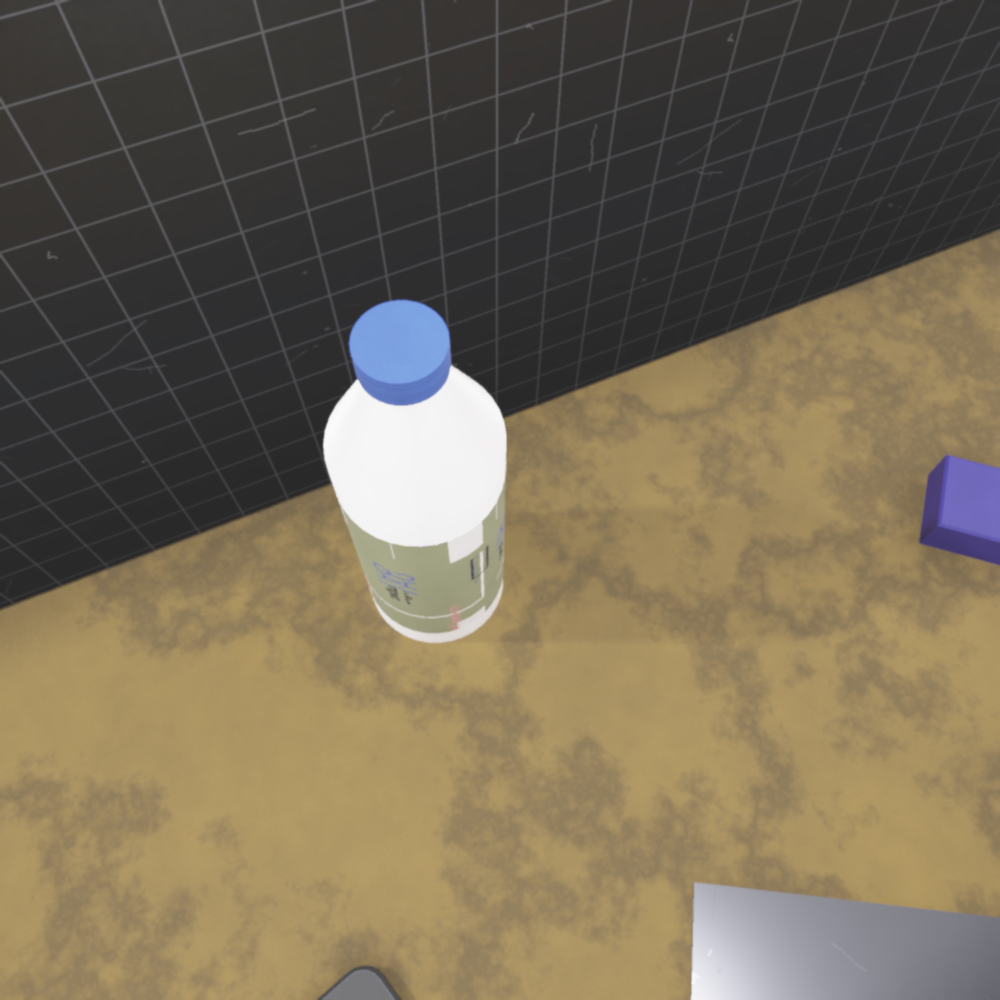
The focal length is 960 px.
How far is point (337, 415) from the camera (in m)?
0.33
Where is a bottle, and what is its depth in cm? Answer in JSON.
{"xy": [420, 475], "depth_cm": 31.8}
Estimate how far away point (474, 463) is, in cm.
32.7
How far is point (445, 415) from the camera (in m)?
0.31
